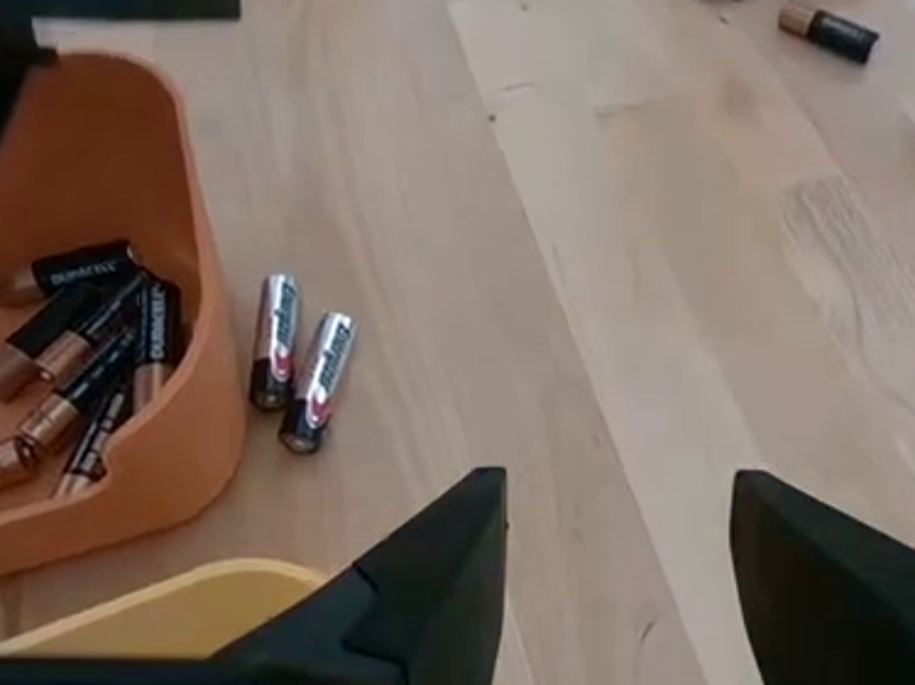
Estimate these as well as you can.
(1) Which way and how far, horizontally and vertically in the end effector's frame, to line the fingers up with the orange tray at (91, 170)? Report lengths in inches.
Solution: To line the gripper up with the orange tray at (91, 170) in its own frame, it should move 6.7 in to the left and 0.8 in up.
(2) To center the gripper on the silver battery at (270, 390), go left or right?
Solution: Left, I think.
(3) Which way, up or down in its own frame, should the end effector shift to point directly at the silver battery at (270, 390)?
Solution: For pointing at the silver battery at (270, 390), the required vertical shift in the gripper frame is down.
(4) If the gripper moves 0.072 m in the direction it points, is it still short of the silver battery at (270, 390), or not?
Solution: Yes
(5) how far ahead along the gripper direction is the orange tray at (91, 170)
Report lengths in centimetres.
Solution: Close to 18.1 cm.
